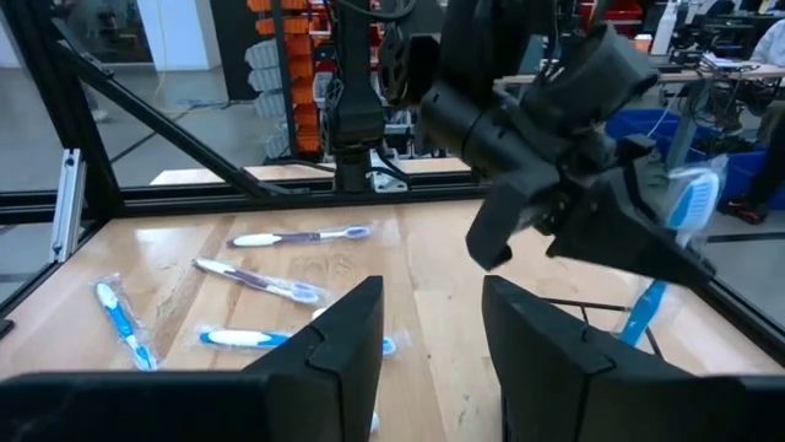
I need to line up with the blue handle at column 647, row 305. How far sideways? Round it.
About 14 cm right, I think.
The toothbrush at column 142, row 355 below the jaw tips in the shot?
Yes.
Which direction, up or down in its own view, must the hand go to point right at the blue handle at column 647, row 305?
Move down in the image.
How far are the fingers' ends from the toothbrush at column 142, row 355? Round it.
Roughly 34 cm.
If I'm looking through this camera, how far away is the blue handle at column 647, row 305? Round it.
24 cm, roughly.
